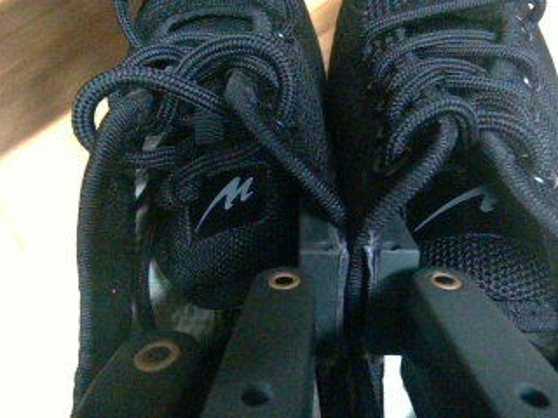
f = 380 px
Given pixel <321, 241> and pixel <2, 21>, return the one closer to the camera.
Pixel <321, 241>.

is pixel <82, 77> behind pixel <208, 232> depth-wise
Yes.

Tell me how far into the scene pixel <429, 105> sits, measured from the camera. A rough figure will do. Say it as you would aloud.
Eight centimetres.

